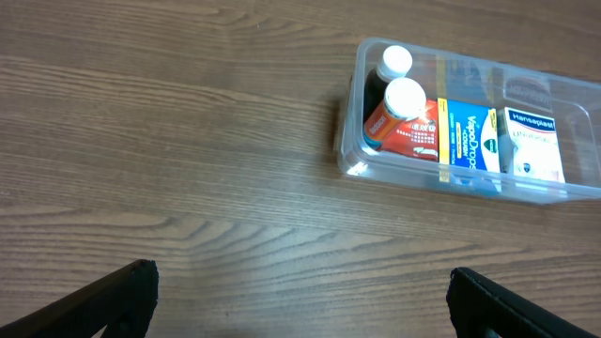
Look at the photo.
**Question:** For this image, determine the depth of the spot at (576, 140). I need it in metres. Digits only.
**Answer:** 0.379

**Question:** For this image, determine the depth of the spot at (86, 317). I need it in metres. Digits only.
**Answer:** 0.065

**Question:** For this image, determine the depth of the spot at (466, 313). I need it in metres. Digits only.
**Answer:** 0.085

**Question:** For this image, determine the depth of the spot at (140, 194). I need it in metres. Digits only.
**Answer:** 0.324

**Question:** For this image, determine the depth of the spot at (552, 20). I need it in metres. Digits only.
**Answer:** 0.514

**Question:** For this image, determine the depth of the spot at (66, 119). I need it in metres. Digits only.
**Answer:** 0.333

